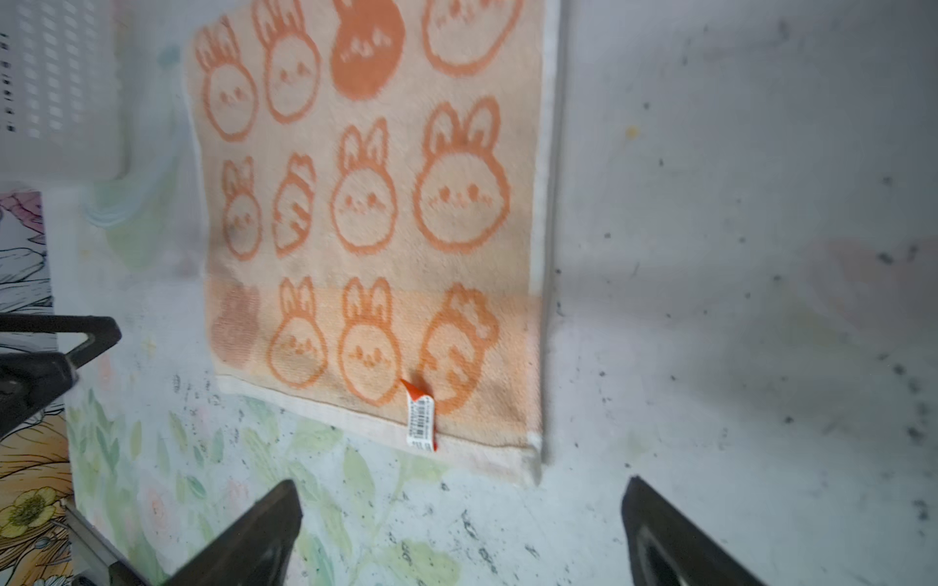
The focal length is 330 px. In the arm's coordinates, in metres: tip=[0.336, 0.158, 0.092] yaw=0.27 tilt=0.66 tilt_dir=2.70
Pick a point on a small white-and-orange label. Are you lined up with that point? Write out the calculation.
Small white-and-orange label: at (423, 423)
Going straight down, the gripper lands at: (529, 419)
Offset right in the picture ~ -0.058 m
Offset up in the picture ~ -0.012 m
Picture right, in the arm's axes = (cos(yaw), sin(yaw)) = (cos(0.27), sin(0.27)) = (0.964, 0.267)
Picture up, in the arm's axes = (-sin(yaw), cos(yaw)) = (-0.267, 0.964)
Move = offset right * picture right + offset up * picture up = -0.058 * (0.964, 0.267) + (-0.012) * (-0.267, 0.964) = (-0.053, -0.027) m
New position = tip + move = (0.336, 0.158) + (-0.053, -0.027) = (0.283, 0.131) m
Distance to move = sqrt((-0.053)**2 + (-0.027)**2) = 0.059 m
Lined up (within 0.02 m)? 0.059 >= 0.02, so no
